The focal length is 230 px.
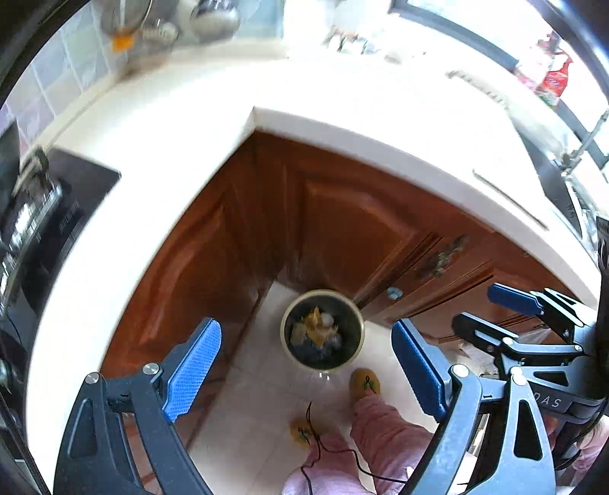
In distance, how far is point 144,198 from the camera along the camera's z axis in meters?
0.177

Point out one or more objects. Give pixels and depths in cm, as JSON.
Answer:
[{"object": "trash bin", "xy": [322, 329], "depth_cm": 78.5}]

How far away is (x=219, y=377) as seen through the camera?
2.131 ft

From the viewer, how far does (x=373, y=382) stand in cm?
74.8

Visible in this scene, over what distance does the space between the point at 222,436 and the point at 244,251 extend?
28.46 inches

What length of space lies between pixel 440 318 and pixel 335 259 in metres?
0.369

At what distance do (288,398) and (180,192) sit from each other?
0.789 metres

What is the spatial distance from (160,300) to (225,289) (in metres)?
0.213

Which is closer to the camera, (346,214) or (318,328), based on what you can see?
(346,214)

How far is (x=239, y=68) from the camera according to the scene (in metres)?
0.299

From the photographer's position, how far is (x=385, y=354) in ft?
2.660

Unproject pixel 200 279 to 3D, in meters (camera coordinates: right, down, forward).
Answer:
(-0.163, 0.036, 0.345)

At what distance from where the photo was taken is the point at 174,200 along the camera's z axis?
192 millimetres

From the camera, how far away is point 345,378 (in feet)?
2.547

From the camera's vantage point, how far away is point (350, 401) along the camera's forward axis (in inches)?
29.08

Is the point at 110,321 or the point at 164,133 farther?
the point at 164,133

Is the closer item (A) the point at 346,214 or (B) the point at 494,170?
(B) the point at 494,170

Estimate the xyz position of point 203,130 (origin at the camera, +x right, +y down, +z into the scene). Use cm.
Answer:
(-11.1, -14.1, 21.7)
